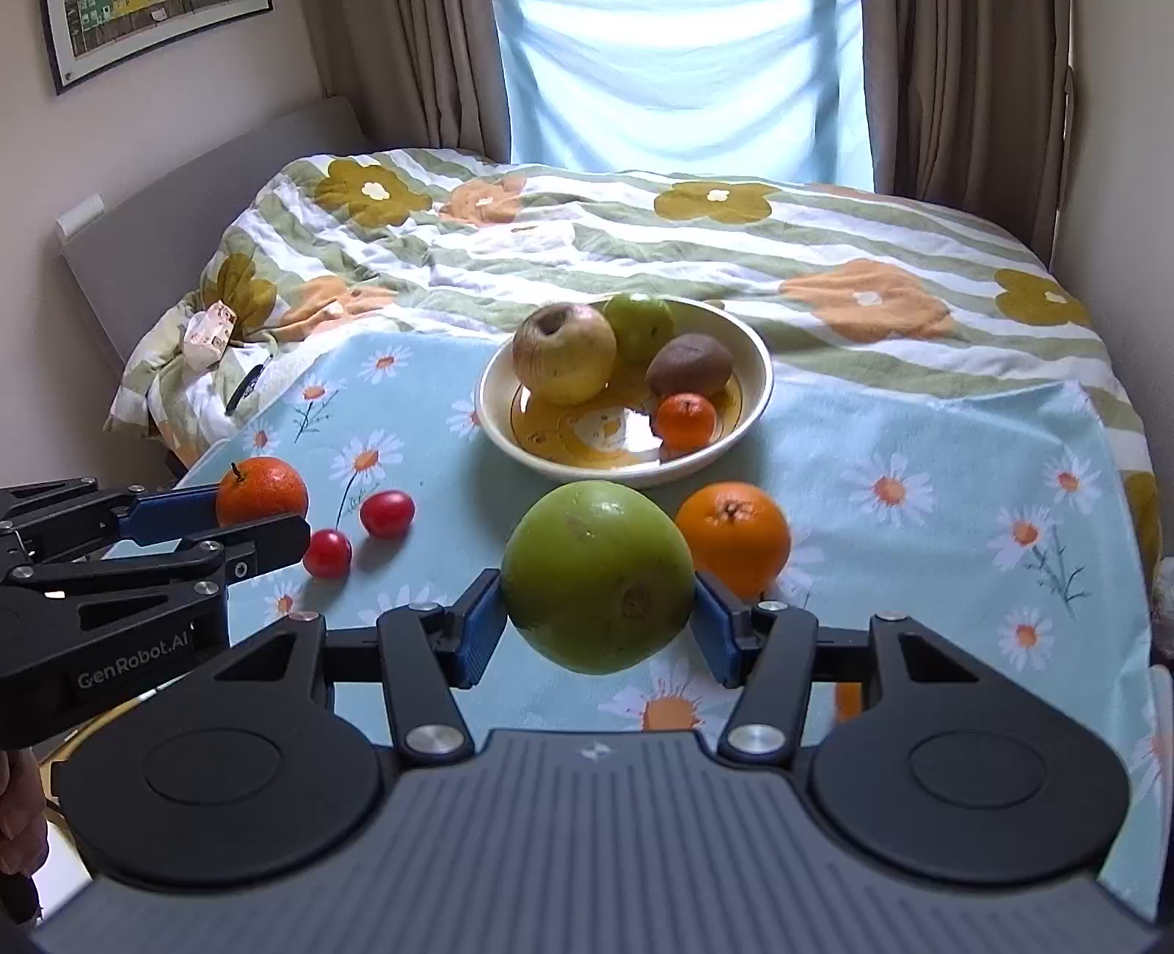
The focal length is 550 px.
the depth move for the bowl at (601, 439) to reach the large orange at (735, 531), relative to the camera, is closer
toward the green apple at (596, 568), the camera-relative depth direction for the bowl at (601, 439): closer
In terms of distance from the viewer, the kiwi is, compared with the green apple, farther.
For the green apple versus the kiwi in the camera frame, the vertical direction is down.
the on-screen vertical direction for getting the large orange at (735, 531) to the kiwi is up
